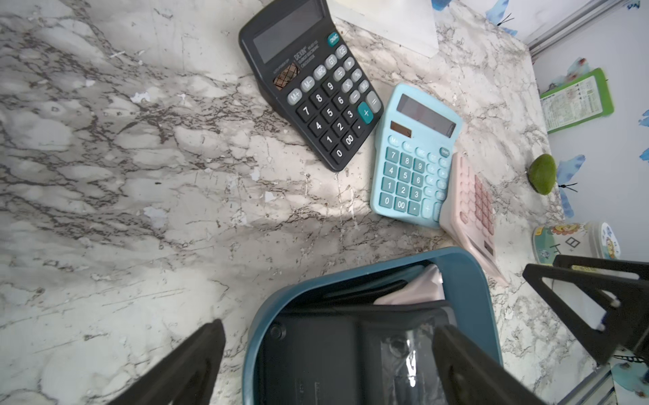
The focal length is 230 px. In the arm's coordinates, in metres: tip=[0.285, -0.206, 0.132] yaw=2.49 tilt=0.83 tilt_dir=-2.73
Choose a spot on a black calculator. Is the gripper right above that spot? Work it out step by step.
Black calculator: at (314, 83)
Spot straight below the gripper: (262, 298)
Error right in the picture ≈ 0.032 m
Error up in the picture ≈ 0.192 m
Picture right, in the arm's axes = (cos(yaw), sin(yaw)) = (cos(2.49), sin(2.49)) = (-0.795, 0.606)
Picture up, in the arm's axes = (-sin(yaw), cos(yaw)) = (-0.606, -0.795)
Move = error right × picture right + error up × picture up = 0.032 × (-0.795, 0.606) + 0.192 × (-0.606, -0.795) = (-0.142, -0.133) m
New position = tip + move = (0.285, -0.206) + (-0.142, -0.133) = (0.143, -0.339) m
Distance to move = √((-0.142)² + (-0.133)²) = 0.195 m
Lined up (within 0.02 m)? 0.195 ≥ 0.02, so no
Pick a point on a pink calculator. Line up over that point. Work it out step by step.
Pink calculator: at (467, 217)
Spot straight below the gripper: (262, 298)
Error right in the picture ≈ 0.238 m
Error up in the picture ≈ 0.079 m
Picture right, in the arm's axes = (cos(yaw), sin(yaw)) = (cos(2.49), sin(2.49)) = (-0.795, 0.606)
Picture up, in the arm's axes = (-sin(yaw), cos(yaw)) = (-0.606, -0.795)
Move = error right × picture right + error up × picture up = 0.238 × (-0.795, 0.606) + 0.079 × (-0.606, -0.795) = (-0.237, 0.081) m
New position = tip + move = (0.285, -0.206) + (-0.237, 0.081) = (0.048, -0.125) m
Distance to move = √((-0.237)² + 0.081²) = 0.250 m
Lined up already (within 0.02 m)? 0.250 ≥ 0.02, so no
